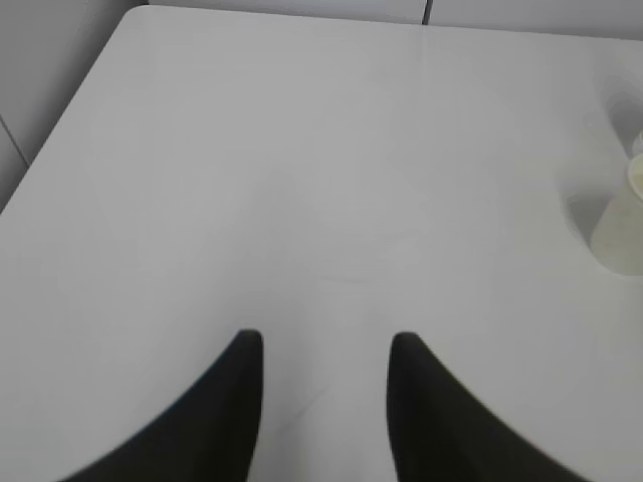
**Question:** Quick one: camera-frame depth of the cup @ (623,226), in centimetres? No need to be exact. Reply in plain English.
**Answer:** The estimated depth of the cup @ (623,226) from the camera is 40 centimetres.

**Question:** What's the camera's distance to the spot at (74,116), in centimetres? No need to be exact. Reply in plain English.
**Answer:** Measured from the camera, the spot at (74,116) is 53 centimetres away.

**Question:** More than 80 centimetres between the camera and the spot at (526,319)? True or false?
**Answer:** false

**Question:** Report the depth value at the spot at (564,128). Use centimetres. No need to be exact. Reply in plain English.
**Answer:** The camera is separated from the spot at (564,128) by 54 centimetres.

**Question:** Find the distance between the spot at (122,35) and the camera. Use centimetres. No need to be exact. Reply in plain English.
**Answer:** The spot at (122,35) is at a depth of 63 centimetres.

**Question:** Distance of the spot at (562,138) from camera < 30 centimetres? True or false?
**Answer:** false

